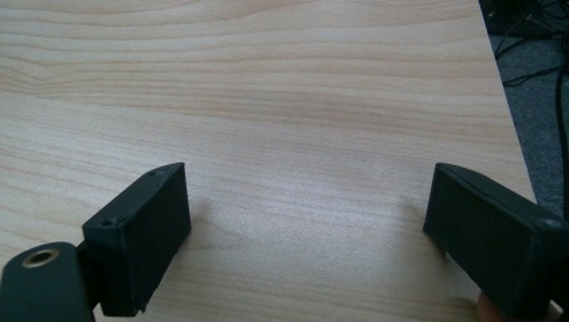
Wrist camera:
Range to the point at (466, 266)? That's 7.4 cm.
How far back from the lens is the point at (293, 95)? 13.0 cm, roughly.
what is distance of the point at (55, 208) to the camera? Depth: 10.5 cm.
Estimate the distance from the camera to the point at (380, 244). 10.0 cm, roughly.
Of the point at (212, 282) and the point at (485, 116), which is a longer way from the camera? The point at (485, 116).
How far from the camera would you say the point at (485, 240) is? Its depth is about 6.8 cm.
